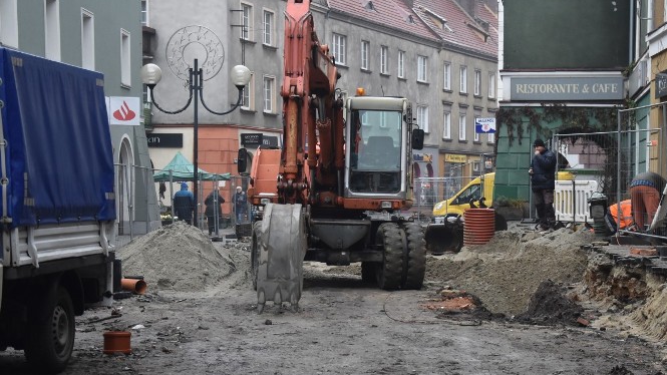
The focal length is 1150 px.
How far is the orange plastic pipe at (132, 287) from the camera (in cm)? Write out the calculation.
Opposite edges: (121, 285), (147, 286)
Physical span ≈ 27.2 cm
Span in pixels = sqrt((147 - 121)^2 + (286 - 285)^2) = 26 px
Distance = focal length * physical span / span in pixels = 1150 * 27.2 / 26 = 1203.1 cm
